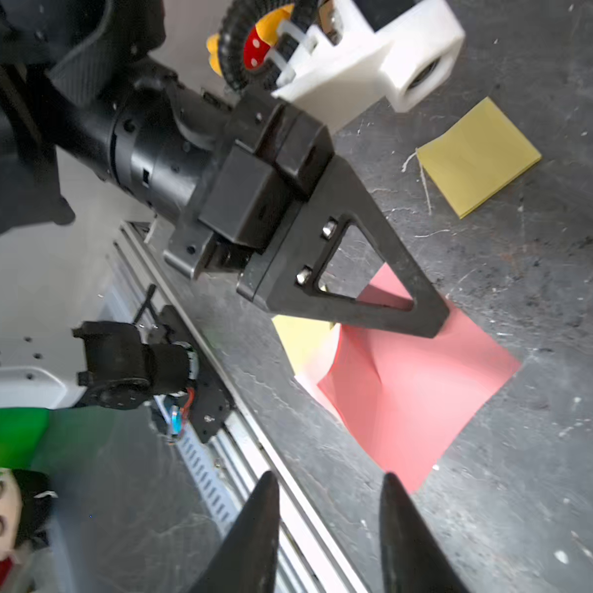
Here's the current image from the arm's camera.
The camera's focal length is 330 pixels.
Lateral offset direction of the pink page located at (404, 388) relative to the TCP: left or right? Right
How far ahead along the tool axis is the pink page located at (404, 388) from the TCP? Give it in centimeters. 6.0 centimeters
